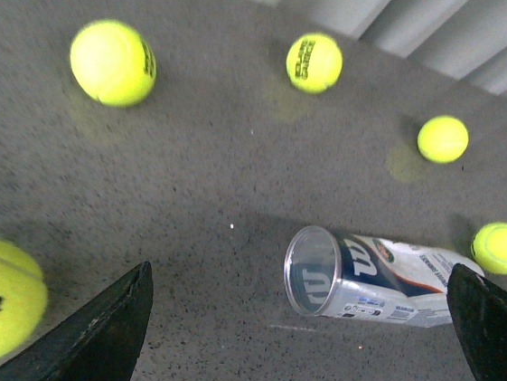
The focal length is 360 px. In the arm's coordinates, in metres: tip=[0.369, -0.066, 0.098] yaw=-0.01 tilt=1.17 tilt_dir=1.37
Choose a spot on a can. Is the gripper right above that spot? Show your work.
Can: at (372, 274)
Going straight down, the gripper lands at: (148, 378)
Error right in the image ≈ 0.154 m
Error up in the image ≈ 0.081 m
Image right, in the arm's axes = (cos(yaw), sin(yaw)) = (cos(-0.01), sin(-0.01)) = (1.000, -0.010)
Image up, in the arm's axes = (-sin(yaw), cos(yaw)) = (0.010, 1.000)
Move = error right * image right + error up * image up = 0.154 * (1.000, -0.010) + 0.081 * (0.010, 1.000) = (0.155, 0.079) m
New position = tip + move = (0.369, -0.066) + (0.155, 0.079) = (0.524, 0.013) m
Length of the move = sqrt(0.155^2 + 0.079^2) = 0.174 m
Lined up (within 0.02 m)? 0.174 >= 0.02, so no
